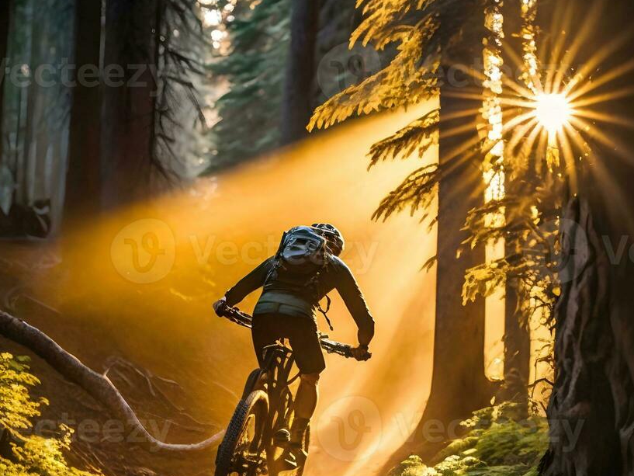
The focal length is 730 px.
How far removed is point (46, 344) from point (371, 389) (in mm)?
9725

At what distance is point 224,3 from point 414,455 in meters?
24.7

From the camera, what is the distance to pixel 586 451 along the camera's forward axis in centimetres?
421

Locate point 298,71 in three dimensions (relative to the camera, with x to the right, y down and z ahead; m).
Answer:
(-0.47, -4.67, 21.11)

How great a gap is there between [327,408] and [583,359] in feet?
35.4

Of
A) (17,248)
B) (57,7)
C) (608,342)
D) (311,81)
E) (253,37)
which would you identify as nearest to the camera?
(608,342)

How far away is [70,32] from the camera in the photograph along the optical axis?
26850 mm

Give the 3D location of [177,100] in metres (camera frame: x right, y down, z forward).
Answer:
(-2.61, -2.59, 14.50)

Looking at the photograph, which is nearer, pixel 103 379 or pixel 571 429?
pixel 571 429

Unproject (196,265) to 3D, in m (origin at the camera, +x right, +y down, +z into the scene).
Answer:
(-2.60, 0.63, 16.55)

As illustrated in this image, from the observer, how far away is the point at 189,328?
1395cm

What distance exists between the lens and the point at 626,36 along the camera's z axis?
14.6 feet

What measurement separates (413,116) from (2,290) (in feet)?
30.3

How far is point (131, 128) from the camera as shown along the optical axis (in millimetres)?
13199

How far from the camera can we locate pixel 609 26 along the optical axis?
449 centimetres

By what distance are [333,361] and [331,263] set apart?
35.6ft

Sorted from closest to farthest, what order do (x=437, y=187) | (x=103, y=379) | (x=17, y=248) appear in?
(x=103, y=379)
(x=437, y=187)
(x=17, y=248)

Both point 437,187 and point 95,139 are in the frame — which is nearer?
point 437,187

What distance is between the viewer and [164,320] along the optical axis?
13.5 m

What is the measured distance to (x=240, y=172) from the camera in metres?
28.0

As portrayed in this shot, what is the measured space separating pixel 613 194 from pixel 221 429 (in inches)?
312

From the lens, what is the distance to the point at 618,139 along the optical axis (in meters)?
4.41
